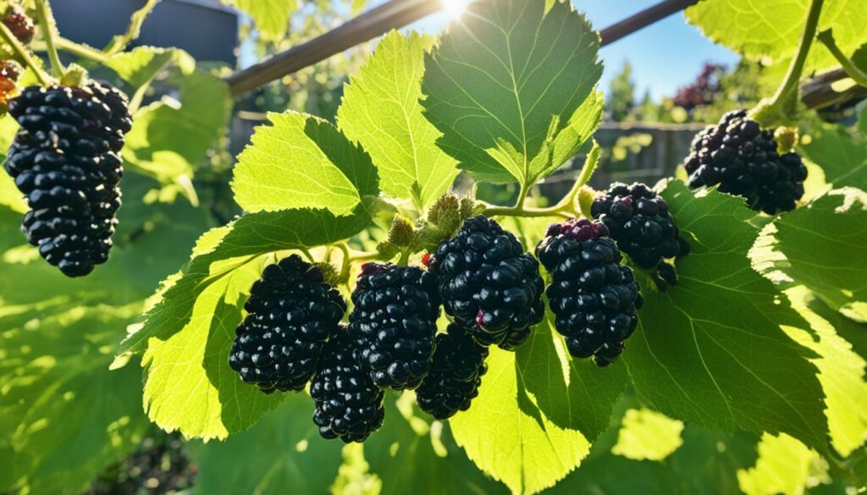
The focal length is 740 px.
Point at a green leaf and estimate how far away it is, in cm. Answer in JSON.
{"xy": [722, 332], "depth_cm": 15.5}
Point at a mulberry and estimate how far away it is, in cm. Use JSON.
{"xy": [589, 288], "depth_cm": 13.5}
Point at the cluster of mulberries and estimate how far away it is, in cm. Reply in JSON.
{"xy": [412, 311], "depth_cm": 14.2}
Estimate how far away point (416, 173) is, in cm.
16.3
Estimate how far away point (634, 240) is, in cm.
15.2
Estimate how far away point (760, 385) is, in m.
0.155
